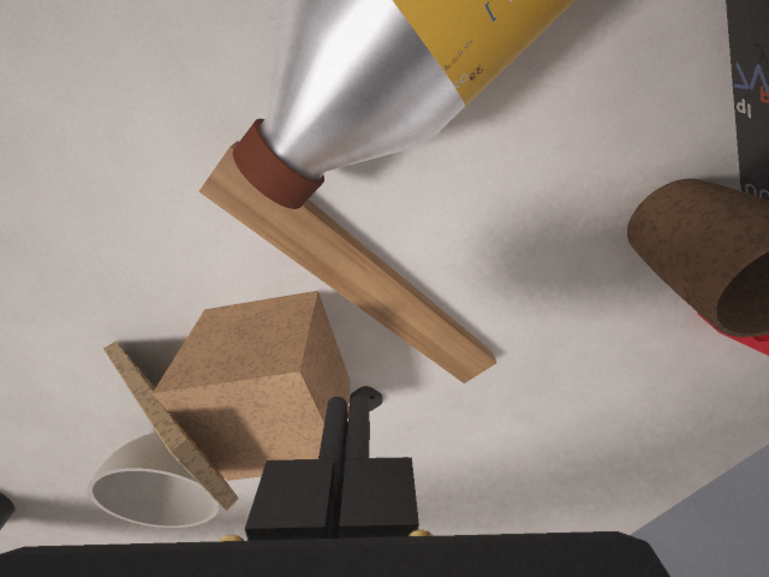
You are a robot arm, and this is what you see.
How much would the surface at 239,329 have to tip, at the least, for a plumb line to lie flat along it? 0 deg
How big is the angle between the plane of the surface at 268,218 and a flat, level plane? 0 deg
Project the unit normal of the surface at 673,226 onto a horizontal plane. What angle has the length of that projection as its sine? 87 deg
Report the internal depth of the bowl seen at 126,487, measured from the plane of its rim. 0.041 meters
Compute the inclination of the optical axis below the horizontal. 55 deg
